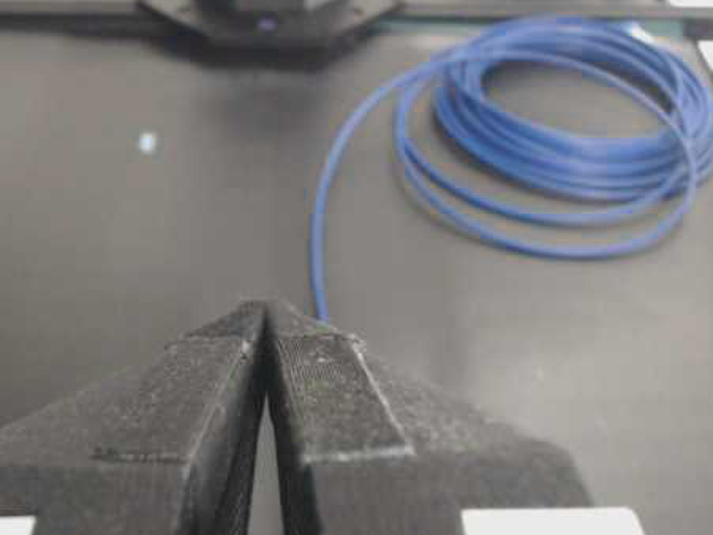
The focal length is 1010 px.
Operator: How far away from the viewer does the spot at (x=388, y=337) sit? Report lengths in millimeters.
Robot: 415
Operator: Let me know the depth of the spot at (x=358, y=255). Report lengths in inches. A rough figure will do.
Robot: 18
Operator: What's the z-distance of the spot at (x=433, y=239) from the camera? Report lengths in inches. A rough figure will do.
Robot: 18
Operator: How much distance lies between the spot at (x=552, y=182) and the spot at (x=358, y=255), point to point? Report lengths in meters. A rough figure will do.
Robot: 0.11
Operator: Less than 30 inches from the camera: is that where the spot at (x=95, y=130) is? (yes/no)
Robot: Yes
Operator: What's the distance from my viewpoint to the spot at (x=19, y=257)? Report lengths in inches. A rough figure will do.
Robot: 17
